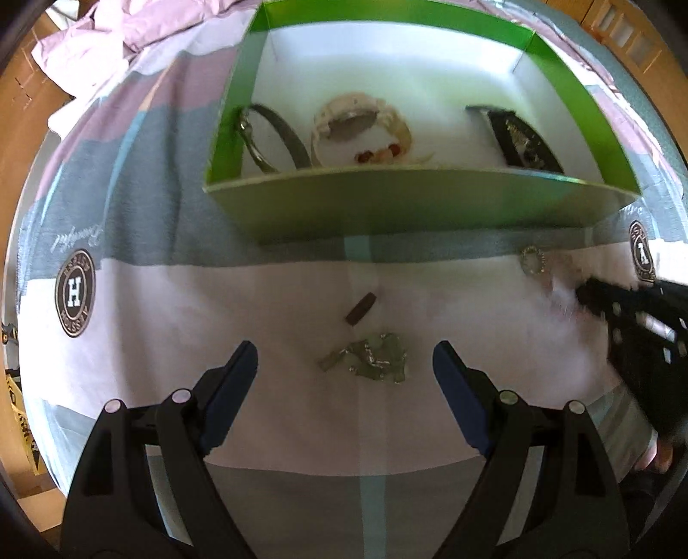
Q1. Check whether the cream watch at (356, 120) lies at a greater depth than the green box at (387, 201).
A1. yes

Q2. Estimate the distance between the camera and the sheet at (171, 301). Reply in plain English.
A2. 14.8cm, roughly.

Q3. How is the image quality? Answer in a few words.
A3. Somewhat soft and grainy, with dim lighting

Q4. What distance separates the spot at (140, 323) from the camera? Reply in plain English.
A4. Looks like 14.2cm.

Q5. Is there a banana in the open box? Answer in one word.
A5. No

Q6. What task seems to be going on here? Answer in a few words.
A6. Sorting small accessories into a box

